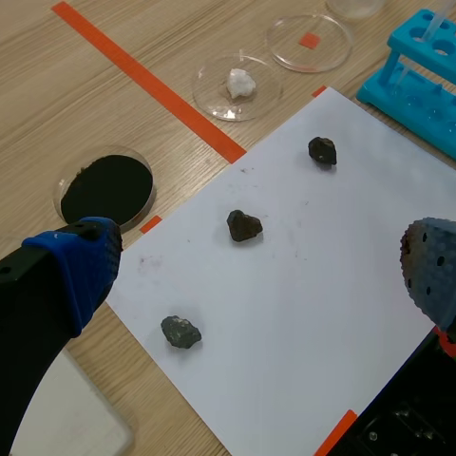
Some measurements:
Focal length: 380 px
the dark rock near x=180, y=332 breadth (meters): 0.026
